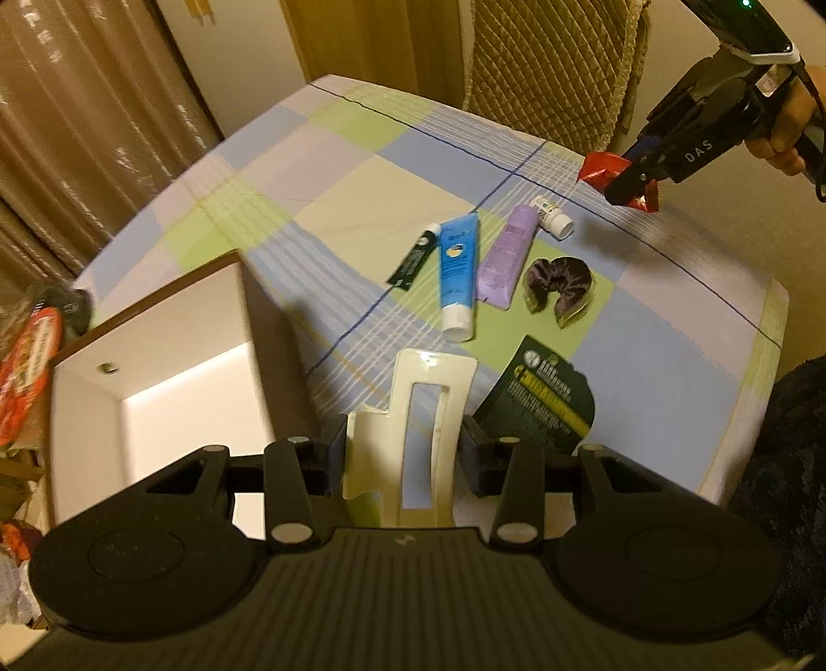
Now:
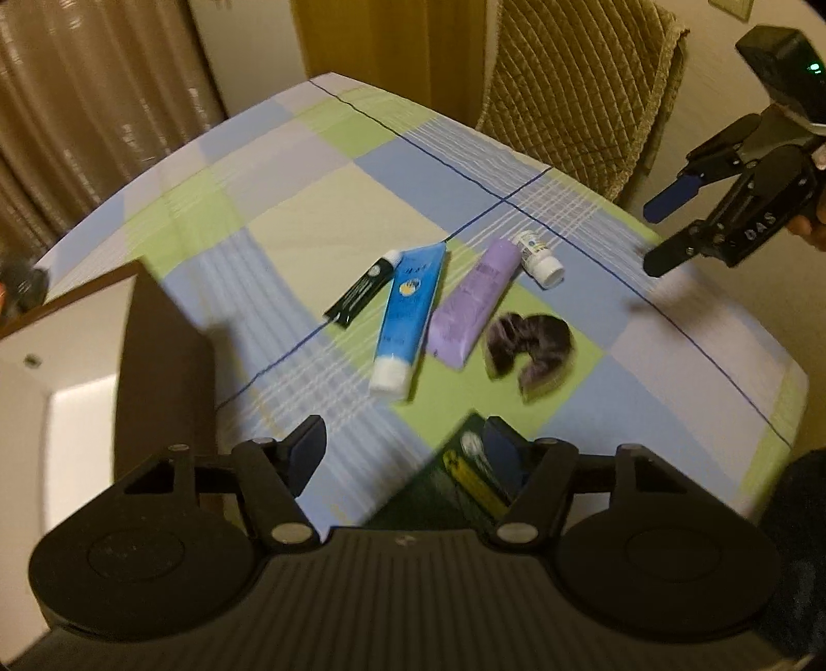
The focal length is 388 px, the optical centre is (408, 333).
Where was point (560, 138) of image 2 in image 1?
[542, 109]
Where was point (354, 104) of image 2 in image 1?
[362, 102]
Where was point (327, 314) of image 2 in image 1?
[389, 281]
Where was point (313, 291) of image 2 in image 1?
[369, 265]
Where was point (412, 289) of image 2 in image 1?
[458, 252]
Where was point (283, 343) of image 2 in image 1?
[356, 310]
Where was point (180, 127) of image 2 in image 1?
[172, 143]
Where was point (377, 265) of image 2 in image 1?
[424, 236]
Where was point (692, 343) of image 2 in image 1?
[685, 271]
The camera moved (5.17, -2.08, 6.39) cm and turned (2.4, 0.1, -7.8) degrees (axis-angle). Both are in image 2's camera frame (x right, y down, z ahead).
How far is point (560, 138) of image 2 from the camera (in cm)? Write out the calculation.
In image 1: (542, 109)
Lens distortion: too large to triangulate
Depth by eye ~ 74.5 cm
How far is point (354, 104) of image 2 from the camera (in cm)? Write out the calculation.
In image 1: (362, 102)
Lens distortion: too large to triangulate
Depth by eye ~ 49.3 cm
